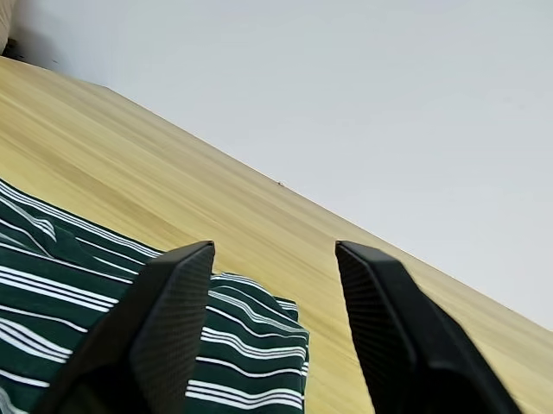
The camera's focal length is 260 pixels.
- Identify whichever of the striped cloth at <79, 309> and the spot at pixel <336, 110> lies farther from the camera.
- the spot at pixel <336, 110>
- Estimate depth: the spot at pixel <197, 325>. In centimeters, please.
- 8.7 centimeters
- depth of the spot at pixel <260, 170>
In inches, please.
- 28.3 inches
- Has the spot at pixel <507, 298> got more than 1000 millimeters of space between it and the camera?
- nope
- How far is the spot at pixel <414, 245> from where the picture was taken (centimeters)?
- 65.0 centimeters
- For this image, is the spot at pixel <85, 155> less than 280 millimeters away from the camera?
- nope
